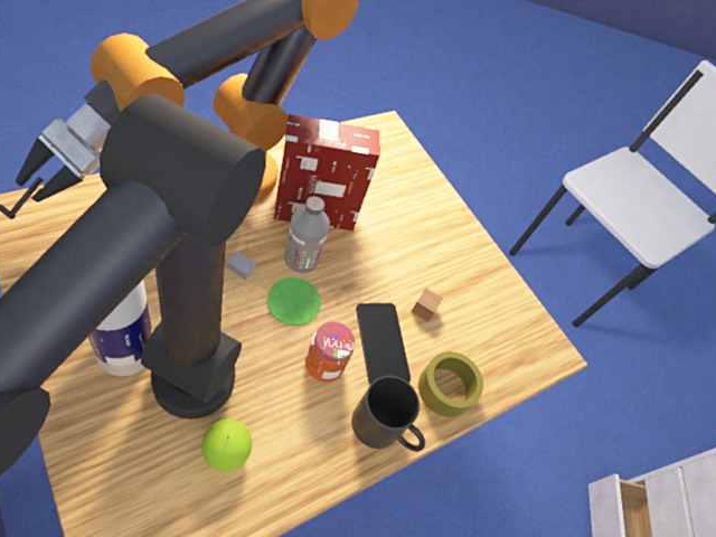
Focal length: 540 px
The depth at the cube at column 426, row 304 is 0.98m.
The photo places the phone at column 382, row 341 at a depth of 0.95m.
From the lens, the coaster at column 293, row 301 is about 0.96m away.
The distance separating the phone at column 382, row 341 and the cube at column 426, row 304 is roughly 0.11m.
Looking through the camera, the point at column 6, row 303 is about 0.43m away.
